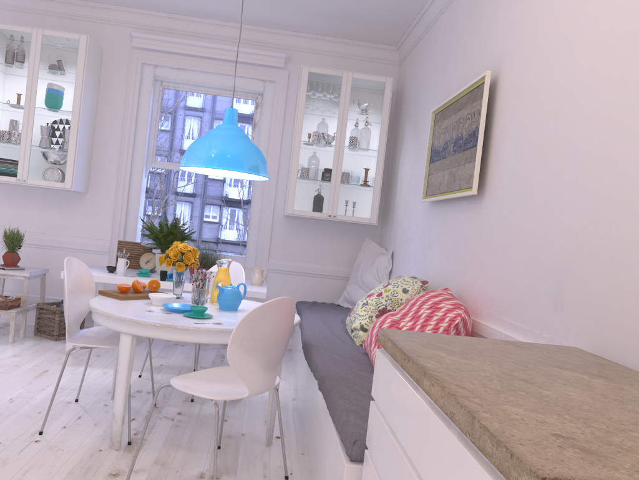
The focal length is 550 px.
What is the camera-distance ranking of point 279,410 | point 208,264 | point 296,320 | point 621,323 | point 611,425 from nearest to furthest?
point 611,425
point 621,323
point 279,410
point 296,320
point 208,264

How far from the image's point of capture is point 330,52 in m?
5.21

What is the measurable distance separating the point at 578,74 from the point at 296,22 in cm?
332

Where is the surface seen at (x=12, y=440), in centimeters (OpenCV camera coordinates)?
(-142, 93, 257)

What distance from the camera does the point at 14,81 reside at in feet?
15.1

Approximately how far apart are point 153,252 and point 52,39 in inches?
77.1

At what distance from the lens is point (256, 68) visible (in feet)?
16.9

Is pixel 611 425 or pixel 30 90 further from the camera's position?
pixel 30 90

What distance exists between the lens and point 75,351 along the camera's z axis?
4212mm

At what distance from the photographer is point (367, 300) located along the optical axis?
3412 mm

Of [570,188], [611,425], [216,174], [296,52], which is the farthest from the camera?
[296,52]

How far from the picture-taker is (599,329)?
175cm

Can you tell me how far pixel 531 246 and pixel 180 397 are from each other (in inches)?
91.1

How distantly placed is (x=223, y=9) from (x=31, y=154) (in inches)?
79.8

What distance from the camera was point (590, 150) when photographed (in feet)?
6.29

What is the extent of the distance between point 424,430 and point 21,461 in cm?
199

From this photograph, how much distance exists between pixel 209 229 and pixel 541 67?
21.9ft

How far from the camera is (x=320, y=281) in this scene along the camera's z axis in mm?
5266

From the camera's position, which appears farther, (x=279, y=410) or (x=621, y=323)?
(x=279, y=410)

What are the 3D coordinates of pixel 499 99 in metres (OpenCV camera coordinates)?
(0.90, -0.70, 2.77)

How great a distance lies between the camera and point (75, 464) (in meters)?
2.40

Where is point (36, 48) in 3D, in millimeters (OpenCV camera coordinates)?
(-2354, -1591, 4604)

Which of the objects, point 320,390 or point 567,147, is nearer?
point 567,147
